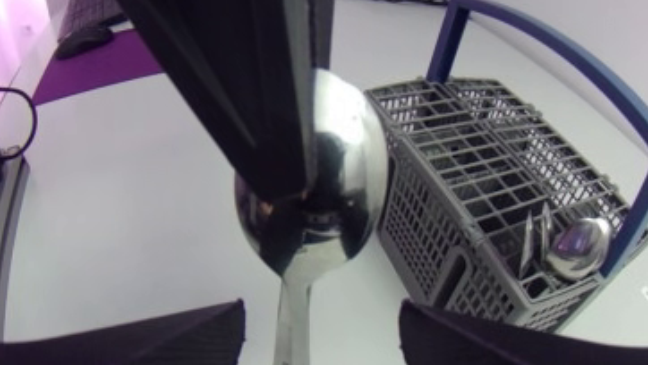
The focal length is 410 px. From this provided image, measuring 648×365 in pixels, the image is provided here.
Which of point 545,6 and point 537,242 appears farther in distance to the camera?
point 545,6

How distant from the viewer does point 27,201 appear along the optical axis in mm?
377

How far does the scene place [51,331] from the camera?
0.887 ft

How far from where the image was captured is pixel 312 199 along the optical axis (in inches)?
3.10

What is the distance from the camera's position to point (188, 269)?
1.089 feet

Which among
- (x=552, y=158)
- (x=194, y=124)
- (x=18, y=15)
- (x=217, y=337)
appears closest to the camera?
(x=217, y=337)

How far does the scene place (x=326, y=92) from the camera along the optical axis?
0.258 feet

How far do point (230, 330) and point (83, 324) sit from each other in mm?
258

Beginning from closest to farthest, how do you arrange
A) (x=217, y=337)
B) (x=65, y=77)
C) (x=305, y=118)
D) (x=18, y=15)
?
1. (x=305, y=118)
2. (x=217, y=337)
3. (x=65, y=77)
4. (x=18, y=15)

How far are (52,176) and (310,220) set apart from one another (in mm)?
462

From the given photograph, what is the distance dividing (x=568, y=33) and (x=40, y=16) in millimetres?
2797

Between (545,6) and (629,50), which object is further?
(545,6)

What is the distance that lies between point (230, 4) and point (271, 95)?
0.73 inches

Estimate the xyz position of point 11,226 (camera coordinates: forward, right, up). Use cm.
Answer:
(33.6, -33.0, -4.1)

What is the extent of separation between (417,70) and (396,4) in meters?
0.363

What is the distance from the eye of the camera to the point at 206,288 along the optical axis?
31.9 cm

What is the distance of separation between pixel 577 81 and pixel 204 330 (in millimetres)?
773

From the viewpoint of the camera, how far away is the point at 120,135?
47.0 centimetres

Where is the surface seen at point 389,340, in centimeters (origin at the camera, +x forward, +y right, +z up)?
(29.3, 5.0, -12.1)

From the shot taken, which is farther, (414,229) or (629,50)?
(629,50)

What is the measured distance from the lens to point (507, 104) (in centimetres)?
33.6

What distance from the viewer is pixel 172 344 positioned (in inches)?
2.82

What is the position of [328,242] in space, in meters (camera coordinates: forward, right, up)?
(0.082, 0.001, -0.012)
